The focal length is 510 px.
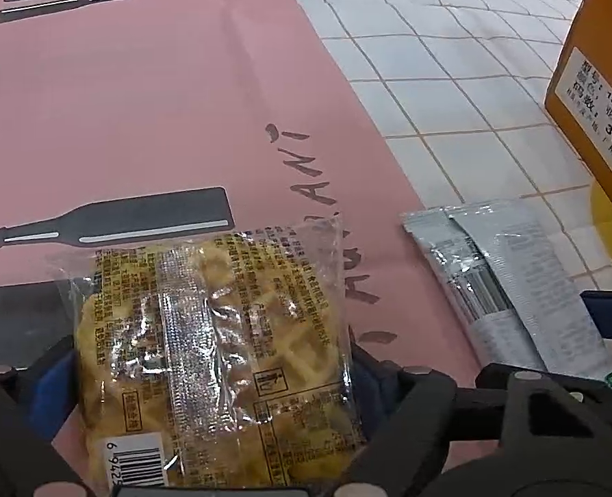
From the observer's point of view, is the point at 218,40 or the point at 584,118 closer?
the point at 584,118

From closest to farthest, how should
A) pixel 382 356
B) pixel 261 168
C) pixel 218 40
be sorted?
1. pixel 382 356
2. pixel 261 168
3. pixel 218 40

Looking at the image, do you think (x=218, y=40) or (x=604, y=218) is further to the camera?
(x=218, y=40)

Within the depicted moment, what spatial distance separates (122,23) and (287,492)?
30.7 centimetres

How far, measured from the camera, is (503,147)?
256 millimetres

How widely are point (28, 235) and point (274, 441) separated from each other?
5.14 inches

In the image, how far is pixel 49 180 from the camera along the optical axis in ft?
0.65

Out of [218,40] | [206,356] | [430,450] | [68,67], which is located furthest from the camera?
[218,40]

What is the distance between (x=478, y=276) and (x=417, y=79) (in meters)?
0.14

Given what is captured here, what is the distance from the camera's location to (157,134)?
0.23m

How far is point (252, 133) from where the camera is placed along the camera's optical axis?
0.764 feet

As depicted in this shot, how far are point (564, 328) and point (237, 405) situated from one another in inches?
5.38

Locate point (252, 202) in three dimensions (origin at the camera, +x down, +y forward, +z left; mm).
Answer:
(-19, 206, 22)

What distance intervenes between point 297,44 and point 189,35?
0.07 metres

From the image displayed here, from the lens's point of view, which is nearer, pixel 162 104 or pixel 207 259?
pixel 207 259

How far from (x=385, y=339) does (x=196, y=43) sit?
0.20m

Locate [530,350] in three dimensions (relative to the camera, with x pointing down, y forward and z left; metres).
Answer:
(0.037, 0.173, -0.084)

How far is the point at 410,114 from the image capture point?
26.0 centimetres

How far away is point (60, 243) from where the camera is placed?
0.591 feet

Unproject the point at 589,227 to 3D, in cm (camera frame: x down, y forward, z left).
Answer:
(-0.9, 22.9, -14.4)

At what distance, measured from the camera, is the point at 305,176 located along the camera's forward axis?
220 mm

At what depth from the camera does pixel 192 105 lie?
241 mm

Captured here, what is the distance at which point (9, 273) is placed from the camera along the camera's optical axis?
0.550ft
